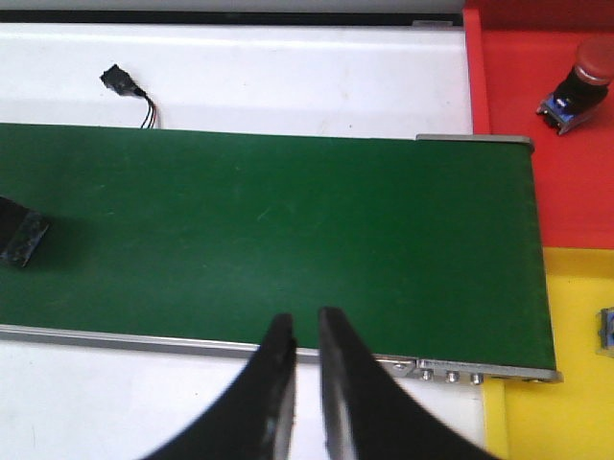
<question>How far forward along the approach axis does the red tray near column 523, row 42 sit relative to the gripper's fingertips in cm? A rough figure will do. Say it as you would aloud.</question>
<answer>Thirty-six centimetres.</answer>
<question>How far left or right of the fingertips is the red tray near column 523, row 42 in cm? A rough figure will do. Say it as you would aloud.</question>
<answer>Right: twenty centimetres.</answer>
